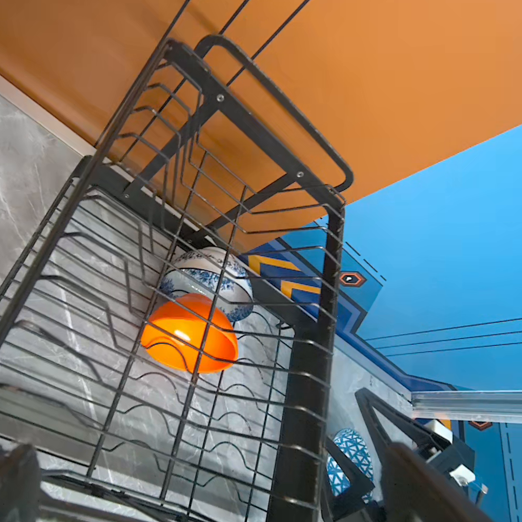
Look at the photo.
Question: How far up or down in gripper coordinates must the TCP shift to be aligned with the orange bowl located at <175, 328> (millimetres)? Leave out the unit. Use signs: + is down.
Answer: 152

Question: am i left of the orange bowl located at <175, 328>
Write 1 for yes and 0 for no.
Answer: 0

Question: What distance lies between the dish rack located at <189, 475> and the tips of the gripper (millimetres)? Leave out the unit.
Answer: 399

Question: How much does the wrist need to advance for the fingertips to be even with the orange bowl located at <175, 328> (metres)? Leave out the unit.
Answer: 0.263

